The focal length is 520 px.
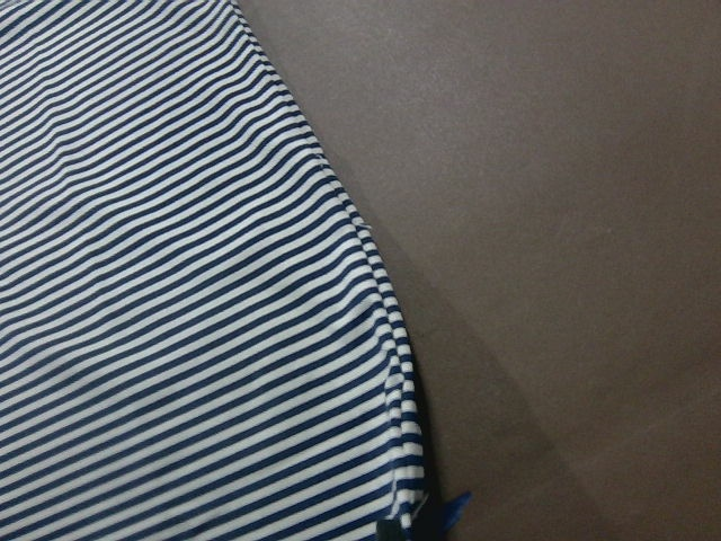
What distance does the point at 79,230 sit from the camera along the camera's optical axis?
0.794 ft

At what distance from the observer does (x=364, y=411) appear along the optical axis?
0.616ft

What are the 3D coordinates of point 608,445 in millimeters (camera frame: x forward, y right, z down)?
(171, 81, 58)

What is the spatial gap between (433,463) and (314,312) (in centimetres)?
7.0

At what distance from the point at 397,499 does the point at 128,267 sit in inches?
5.93

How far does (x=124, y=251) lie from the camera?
0.234 metres

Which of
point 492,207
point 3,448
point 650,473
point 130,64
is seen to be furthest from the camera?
point 130,64

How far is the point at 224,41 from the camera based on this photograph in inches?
9.75

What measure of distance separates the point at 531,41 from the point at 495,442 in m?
0.158

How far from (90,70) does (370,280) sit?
0.189m

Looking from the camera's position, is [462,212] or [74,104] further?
[74,104]

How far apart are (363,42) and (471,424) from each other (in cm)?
16.8

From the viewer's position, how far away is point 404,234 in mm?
205

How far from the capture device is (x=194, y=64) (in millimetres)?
250

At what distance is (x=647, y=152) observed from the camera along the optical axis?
191 mm

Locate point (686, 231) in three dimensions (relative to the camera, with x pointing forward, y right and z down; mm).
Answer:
(181, 113, -13)

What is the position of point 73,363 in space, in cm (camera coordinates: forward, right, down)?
(22.3, -12.3, 4.1)

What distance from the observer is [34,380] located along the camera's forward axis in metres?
0.228

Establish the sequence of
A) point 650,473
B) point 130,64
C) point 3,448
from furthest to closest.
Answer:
point 130,64 → point 3,448 → point 650,473

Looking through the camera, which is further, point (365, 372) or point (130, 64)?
point (130, 64)

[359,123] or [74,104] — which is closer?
[359,123]

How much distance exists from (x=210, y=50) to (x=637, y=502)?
0.836ft

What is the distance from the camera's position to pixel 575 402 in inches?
6.93
